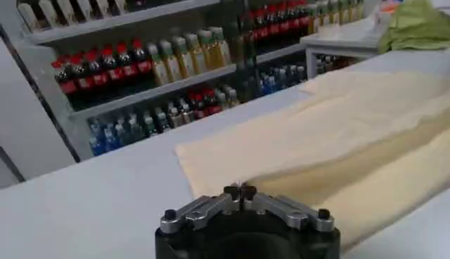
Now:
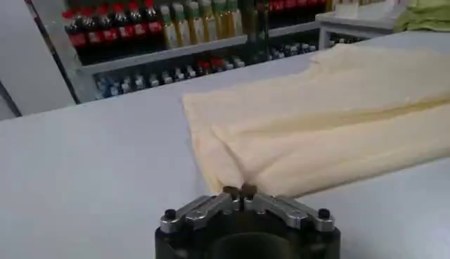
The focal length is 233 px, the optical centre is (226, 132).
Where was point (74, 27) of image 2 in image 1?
[64, 75]
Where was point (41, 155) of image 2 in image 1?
[28, 238]
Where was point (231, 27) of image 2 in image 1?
[219, 57]
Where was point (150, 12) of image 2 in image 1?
[139, 52]
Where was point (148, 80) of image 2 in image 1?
[142, 117]
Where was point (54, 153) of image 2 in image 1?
[42, 232]
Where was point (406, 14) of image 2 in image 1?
[387, 34]
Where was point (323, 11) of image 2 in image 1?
[306, 33]
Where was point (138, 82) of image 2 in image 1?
[131, 122]
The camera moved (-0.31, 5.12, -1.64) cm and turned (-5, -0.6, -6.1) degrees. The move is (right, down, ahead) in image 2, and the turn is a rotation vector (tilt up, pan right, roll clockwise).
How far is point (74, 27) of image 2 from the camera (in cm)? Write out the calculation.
Match in image 1: (64, 75)
Lens distortion: small
With the camera's turn undone = (64, 75) rotated by (5, 0.6, 6.1) degrees = (71, 36)
Disparity in y = 36 - 27 = 9 px, too small to triangulate
Depth by eye: about 106.5 cm
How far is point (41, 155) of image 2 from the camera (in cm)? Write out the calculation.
Match in image 1: (28, 238)
Lens distortion: small
With the camera's turn undone = (28, 238) rotated by (5, 0.6, 6.1) degrees = (29, 193)
Disparity in y = 193 - 155 = 38 px
Pixels from centre = 193 - 132 = 61 px
Depth = (focal length * move down - pixels from centre * move ahead) / disparity = (233 * 5.12 - 61 * (-1.64)) / 38 = (1192.96 - (-100.04)) / 38 = 1293 / 38 = 34.0 cm
